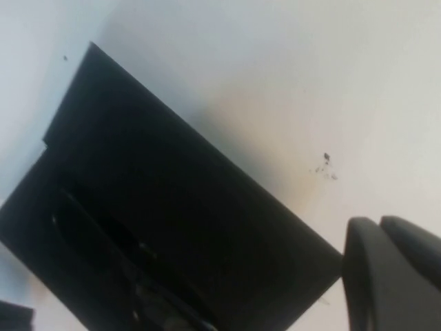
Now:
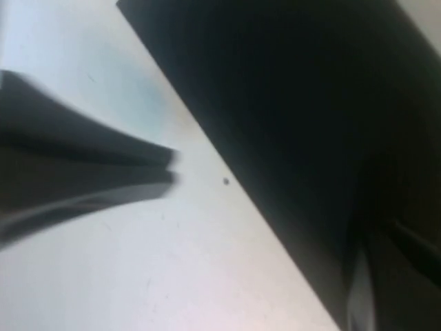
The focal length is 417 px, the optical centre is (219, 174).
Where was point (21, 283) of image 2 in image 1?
out of view
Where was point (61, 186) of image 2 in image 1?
out of view
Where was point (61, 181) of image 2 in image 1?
out of view
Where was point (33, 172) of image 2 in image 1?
out of view
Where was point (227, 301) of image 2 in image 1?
out of view
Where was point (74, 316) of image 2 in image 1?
out of view
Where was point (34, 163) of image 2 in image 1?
out of view
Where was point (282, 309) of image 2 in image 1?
out of view
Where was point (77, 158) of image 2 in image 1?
out of view
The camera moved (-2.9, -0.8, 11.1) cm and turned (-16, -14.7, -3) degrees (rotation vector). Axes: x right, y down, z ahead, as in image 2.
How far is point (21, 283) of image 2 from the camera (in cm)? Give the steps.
In image 1: out of view, so can't triangulate
Estimated depth ≈ 32.6 cm
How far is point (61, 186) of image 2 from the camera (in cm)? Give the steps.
In image 1: out of view, so can't triangulate
Estimated depth ≈ 14.8 cm
